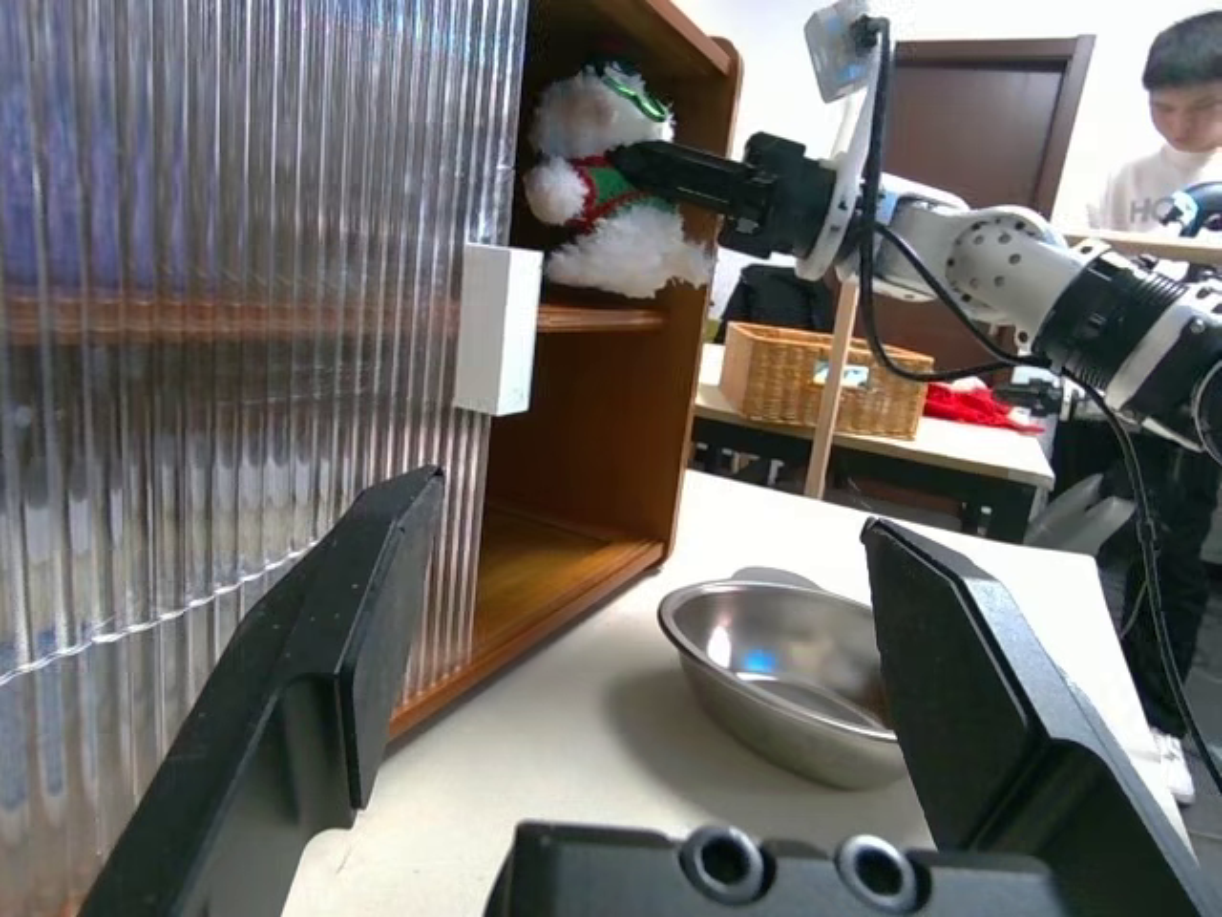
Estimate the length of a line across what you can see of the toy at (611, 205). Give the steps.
Real span ≈ 11.6 cm
Edges: (576, 76), (636, 297)
Span in the image = √((636 - 576)² + (297 - 76)²) = 229 px
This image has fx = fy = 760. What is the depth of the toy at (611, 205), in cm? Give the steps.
Distance from the camera = focal length × real span / span in the image = 760 × 11.6 / 229 = 38.5 cm
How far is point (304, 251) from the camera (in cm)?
21.0
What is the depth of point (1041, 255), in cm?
35.5
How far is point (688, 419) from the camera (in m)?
0.487
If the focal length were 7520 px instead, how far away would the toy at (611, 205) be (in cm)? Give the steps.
Distance from the camera = focal length × real span / span in the image = 7520 × 11.6 / 229 = 380.9 cm
